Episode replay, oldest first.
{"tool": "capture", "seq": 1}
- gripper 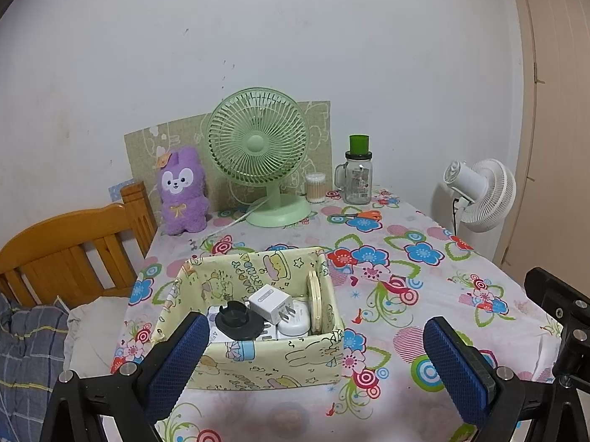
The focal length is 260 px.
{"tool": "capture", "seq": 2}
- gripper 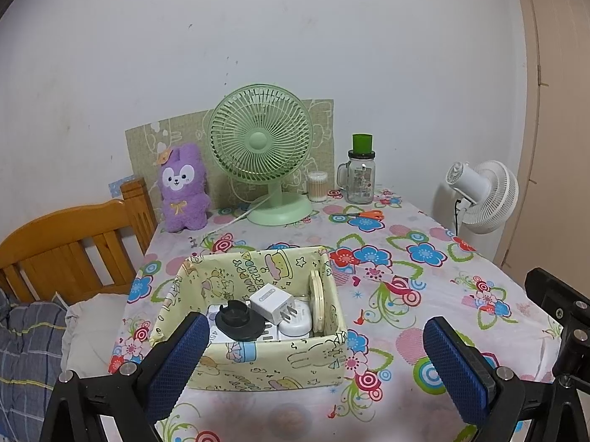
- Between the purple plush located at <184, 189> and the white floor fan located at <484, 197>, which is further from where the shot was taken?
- The white floor fan is further.
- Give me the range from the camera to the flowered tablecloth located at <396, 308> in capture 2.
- Close to 14.5 in.
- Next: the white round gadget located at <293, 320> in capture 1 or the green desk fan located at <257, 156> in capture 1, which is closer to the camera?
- Should be the white round gadget.
